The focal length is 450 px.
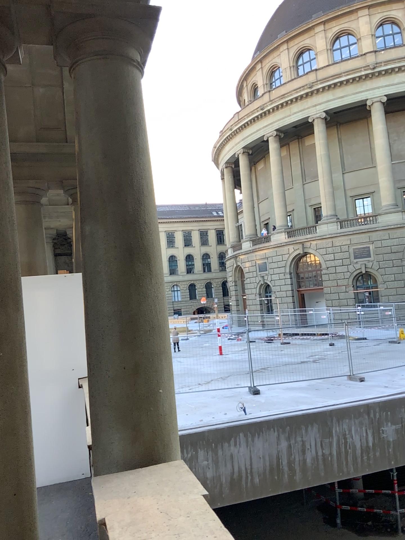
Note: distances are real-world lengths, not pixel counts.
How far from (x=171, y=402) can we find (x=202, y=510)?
0.65m

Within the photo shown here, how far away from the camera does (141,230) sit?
2146 mm

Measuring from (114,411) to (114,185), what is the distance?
1033mm

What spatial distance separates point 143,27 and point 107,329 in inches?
59.0

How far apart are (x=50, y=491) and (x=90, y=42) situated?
3919 millimetres

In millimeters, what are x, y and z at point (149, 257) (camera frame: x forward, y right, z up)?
(2148, -249, 33)

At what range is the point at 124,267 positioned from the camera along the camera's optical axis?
81.4 inches

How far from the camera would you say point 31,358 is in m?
4.62

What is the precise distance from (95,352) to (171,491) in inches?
28.2

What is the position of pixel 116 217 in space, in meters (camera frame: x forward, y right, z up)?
(2.08, -0.40, 0.22)

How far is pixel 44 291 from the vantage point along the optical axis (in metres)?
4.80

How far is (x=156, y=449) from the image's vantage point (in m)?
2.01

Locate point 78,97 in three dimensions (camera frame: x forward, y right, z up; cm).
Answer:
(222, -61, 83)

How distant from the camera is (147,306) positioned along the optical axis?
2.09 metres

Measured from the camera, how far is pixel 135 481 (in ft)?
5.76

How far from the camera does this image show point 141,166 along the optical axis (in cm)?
222

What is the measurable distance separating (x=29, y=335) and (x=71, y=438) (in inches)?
45.5

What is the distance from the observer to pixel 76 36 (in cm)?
216
